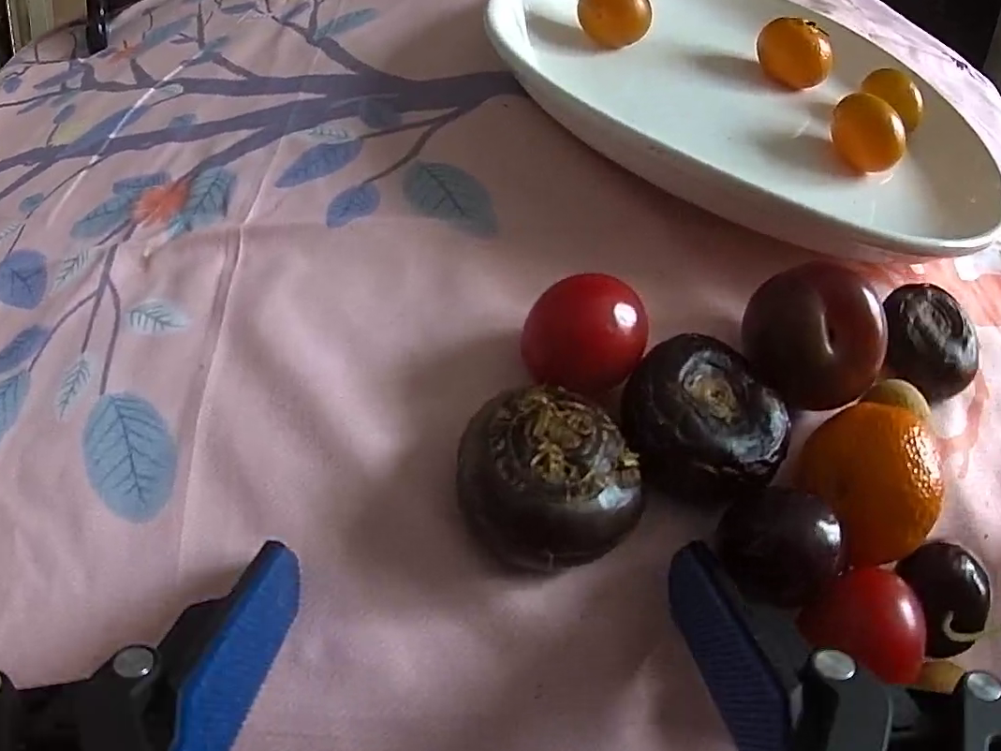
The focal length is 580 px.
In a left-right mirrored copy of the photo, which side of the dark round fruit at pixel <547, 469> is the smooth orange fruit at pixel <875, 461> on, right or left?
left
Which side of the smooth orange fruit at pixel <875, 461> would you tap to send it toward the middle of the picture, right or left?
right
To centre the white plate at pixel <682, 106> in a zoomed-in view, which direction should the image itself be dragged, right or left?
left
